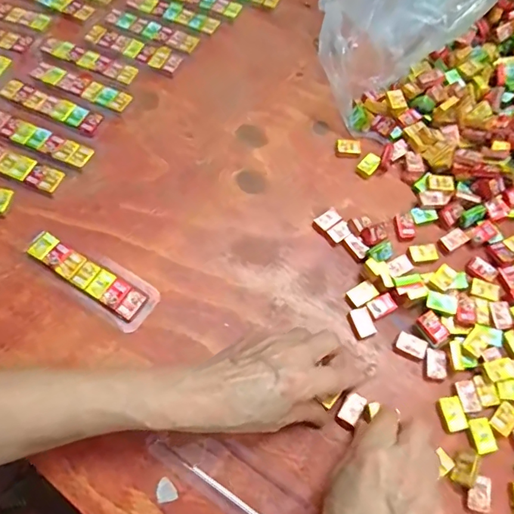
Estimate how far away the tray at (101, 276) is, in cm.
41.9
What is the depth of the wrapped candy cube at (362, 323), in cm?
41.1
